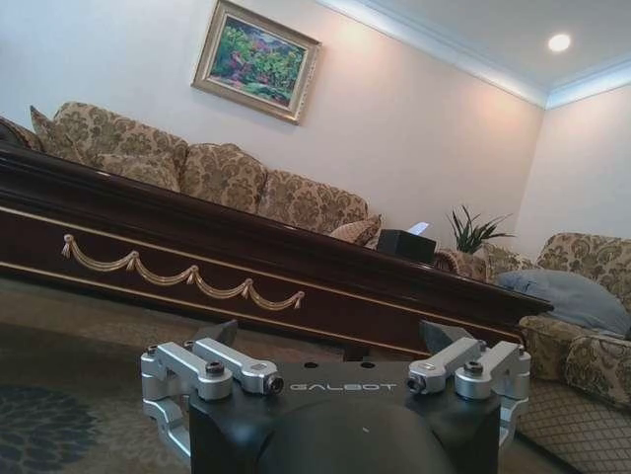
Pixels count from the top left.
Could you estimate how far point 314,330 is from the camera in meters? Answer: ~0.81 m
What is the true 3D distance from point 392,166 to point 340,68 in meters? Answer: ~0.86 m
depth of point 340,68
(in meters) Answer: ~2.98 m
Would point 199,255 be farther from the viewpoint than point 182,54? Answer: nope
